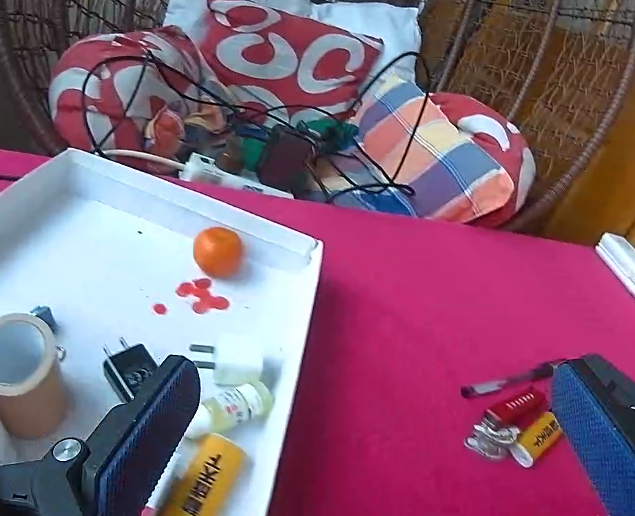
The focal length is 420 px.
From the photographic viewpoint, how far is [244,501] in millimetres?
195

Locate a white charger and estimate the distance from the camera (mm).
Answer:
(235, 359), 246 mm

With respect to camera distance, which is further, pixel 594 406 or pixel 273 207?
pixel 273 207

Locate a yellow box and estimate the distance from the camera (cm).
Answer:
(202, 491), 18.5 cm

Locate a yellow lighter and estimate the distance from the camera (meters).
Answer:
(540, 437), 0.267 meters

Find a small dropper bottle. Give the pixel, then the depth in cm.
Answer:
(235, 407), 22.5 cm

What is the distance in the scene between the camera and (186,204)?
13.59 inches

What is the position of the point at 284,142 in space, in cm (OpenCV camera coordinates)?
(-3.8, -12.6, 45.3)

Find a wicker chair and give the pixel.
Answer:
(552,3)

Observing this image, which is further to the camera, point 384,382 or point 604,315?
point 604,315

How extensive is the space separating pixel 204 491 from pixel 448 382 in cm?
20.6

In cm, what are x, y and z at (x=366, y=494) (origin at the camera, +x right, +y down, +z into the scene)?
(2.5, 14.0, 22.2)

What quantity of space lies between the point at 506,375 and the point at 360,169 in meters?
0.419

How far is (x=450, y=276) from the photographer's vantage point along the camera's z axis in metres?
0.432

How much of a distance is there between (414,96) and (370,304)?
0.470 m

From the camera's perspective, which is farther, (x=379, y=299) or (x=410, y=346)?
(x=379, y=299)

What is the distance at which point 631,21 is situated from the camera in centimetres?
48.7

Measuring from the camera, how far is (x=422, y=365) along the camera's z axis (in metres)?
0.322

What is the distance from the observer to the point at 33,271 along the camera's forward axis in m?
0.265

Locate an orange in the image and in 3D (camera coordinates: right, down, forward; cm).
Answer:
(217, 250), at (-7.6, -0.5, 31.7)

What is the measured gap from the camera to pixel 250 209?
1.402ft

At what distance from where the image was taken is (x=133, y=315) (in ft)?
0.896

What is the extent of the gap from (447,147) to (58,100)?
1.695ft
